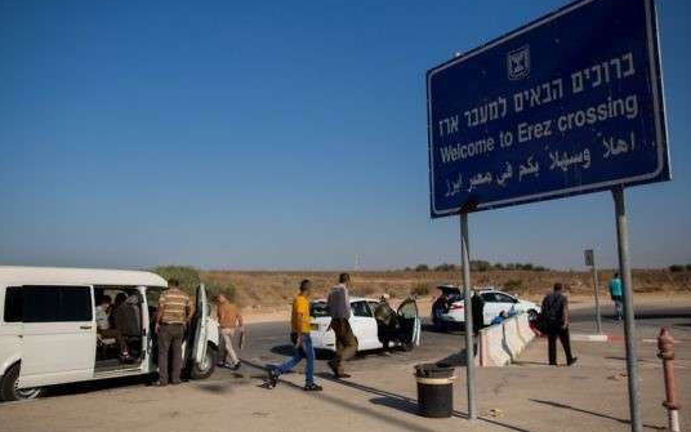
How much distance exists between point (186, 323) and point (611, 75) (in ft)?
25.5

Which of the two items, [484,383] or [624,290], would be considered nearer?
[624,290]

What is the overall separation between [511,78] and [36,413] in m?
7.88

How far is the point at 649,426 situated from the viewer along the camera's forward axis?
23.4 feet

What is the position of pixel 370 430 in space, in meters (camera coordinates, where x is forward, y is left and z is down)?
(7.17, -0.30, 2.54)

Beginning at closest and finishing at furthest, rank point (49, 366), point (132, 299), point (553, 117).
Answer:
1. point (553, 117)
2. point (49, 366)
3. point (132, 299)

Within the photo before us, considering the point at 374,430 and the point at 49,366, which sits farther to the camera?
the point at 49,366

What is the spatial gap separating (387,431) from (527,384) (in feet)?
12.6

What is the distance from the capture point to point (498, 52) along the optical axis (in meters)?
7.97

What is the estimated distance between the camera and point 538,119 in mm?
7313

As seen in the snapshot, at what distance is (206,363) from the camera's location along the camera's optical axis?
11.6m

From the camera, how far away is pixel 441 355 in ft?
50.4

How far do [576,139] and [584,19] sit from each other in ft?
4.44

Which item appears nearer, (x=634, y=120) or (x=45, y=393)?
(x=634, y=120)

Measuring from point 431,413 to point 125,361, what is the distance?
229 inches

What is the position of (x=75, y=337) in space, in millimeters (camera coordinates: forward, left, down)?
(9618, 4404, 1976)

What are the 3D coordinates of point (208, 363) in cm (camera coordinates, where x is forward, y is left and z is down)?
(1165, 269, 287)

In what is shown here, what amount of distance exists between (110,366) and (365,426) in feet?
17.0

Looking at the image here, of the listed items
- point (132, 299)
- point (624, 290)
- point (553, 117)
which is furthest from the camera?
point (132, 299)

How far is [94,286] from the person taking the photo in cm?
1009

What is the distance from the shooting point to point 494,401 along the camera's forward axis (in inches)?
343

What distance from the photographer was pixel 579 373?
36.2 feet

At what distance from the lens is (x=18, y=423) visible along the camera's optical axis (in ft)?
25.1
